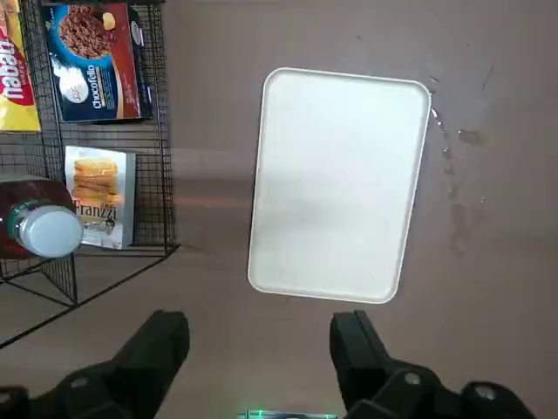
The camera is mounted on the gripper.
> Along the viewing direction, how far away is the tray? Tell me briefly.
The tray appears at a camera distance of 56.7 cm.
> How long is the tray please? Tell me briefly.
Measured along its longest side, the tray is about 38.2 cm.
> how wide is the tray, more than 20 cm? Return a boolean.
true
> Work out how far the white Franzzi box at (98, 197) is from the camera's viewpoint. Tell me briefly.
The distance from the camera to the white Franzzi box at (98, 197) is 53.2 cm.
